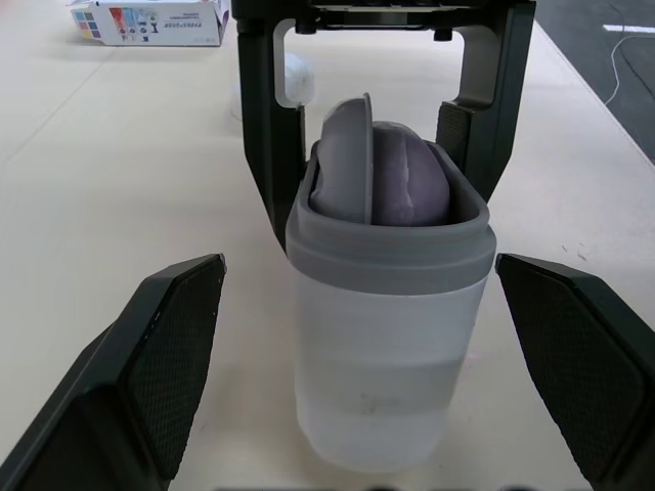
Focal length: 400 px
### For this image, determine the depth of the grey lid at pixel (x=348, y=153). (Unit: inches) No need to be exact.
The depth is 3 in.

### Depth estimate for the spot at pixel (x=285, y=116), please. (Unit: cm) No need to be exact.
About 11 cm.

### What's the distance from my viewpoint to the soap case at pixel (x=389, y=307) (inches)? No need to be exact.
I'd estimate 3 in.

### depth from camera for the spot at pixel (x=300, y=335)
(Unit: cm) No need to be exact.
Roughly 9 cm.

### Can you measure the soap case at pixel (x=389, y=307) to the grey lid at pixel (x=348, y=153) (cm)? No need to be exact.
That's roughly 3 cm.

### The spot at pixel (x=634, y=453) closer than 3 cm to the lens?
no

